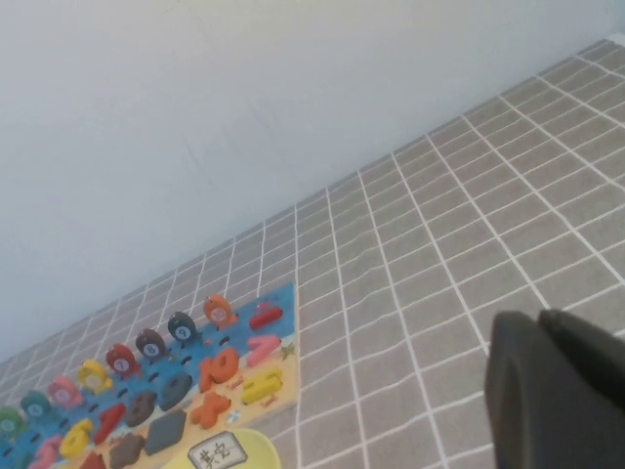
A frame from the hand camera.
[request] Is it the point at 528,269 or the point at 519,186 that's farther from the camera? Answer in a sentence.
[reply] Comparing how far the point at 528,269 and the point at 519,186 are from the camera, the farther is the point at 519,186.
[request] What's the depth of the point at 437,234 in this frame (centimetres)? Answer in a sentence.
[reply] The point at 437,234 appears at a camera distance of 54.9 cm.
[request] If I'm looking through this camera, how far away is the point at 180,57 (centimetres)? Answer in a sentence.
[reply] The camera is separated from the point at 180,57 by 72.0 cm.
[request] What distance is the point at 379,71 from the camera at (centimetres)? Answer in a sentence.
[reply] The distance from the camera to the point at 379,71 is 72.9 cm.
[request] Is the point at 61,175 less than 46 cm from the camera? Answer yes or no.
[reply] no
[request] The point at 528,269 from the point at 437,234, distance (centimetres)? Answer in a sentence.
[reply] The point at 528,269 and the point at 437,234 sit about 11.8 cm from each other.
[request] Could you estimate how far the point at 490,276 is from the camera (centimetres)? Answer in a sentence.
[reply] The point at 490,276 sits 45.9 cm from the camera.
